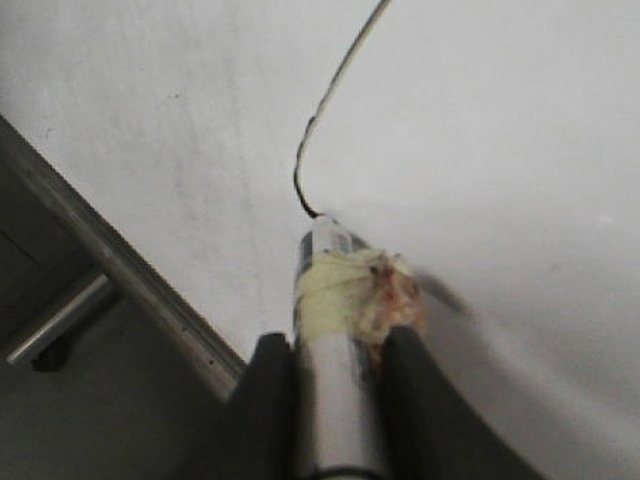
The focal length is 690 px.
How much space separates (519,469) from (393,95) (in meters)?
0.13

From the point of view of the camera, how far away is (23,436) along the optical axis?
4.397 ft

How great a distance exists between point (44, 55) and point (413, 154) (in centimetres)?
21.7

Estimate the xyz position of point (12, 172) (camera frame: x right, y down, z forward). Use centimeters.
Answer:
(-15.7, -3.4, 35.7)

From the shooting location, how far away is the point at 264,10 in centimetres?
21.7

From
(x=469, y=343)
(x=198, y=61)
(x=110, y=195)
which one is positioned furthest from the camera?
(x=110, y=195)

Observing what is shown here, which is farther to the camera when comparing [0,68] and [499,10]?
[0,68]

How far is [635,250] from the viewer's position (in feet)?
0.50

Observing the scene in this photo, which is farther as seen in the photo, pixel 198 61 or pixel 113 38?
pixel 113 38

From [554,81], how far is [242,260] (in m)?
0.13

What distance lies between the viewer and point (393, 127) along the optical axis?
0.625 feet

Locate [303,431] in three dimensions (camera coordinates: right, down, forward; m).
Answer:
(-0.002, 0.026, 0.095)

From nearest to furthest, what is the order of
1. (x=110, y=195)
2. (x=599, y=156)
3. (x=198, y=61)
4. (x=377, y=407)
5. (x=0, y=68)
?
1. (x=377, y=407)
2. (x=599, y=156)
3. (x=198, y=61)
4. (x=110, y=195)
5. (x=0, y=68)

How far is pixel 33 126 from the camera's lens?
34.6 centimetres

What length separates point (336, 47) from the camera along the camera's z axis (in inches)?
7.84

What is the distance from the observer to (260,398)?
9.2cm

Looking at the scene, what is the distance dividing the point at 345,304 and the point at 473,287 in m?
0.07

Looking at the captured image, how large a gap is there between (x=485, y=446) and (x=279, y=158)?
157mm

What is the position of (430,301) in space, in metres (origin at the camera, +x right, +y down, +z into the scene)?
(0.031, 0.017, 0.194)

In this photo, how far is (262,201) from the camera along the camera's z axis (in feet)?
0.77

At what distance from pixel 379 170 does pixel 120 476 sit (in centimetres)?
119.5

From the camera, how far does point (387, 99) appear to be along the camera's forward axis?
7.47 inches
